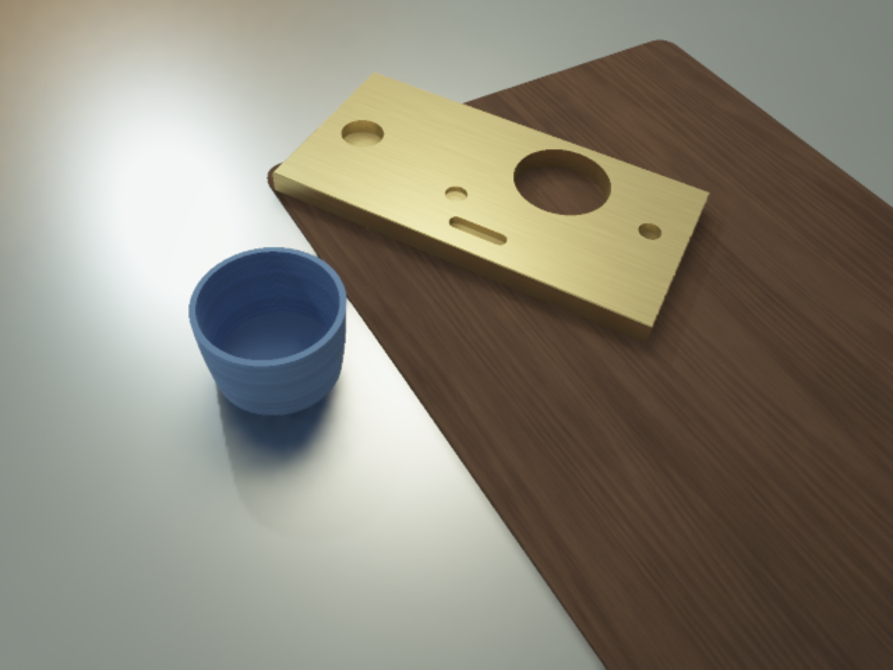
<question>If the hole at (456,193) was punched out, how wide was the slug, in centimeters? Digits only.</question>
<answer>1</answer>
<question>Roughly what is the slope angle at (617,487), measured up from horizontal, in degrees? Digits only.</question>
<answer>0</answer>
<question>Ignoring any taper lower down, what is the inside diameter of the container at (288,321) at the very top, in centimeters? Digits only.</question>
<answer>5</answer>
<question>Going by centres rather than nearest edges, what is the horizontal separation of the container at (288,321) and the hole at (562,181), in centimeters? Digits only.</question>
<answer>16</answer>
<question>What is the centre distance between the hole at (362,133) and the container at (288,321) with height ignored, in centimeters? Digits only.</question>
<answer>13</answer>
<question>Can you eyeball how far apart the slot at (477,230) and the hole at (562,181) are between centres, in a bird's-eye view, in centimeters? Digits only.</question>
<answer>5</answer>
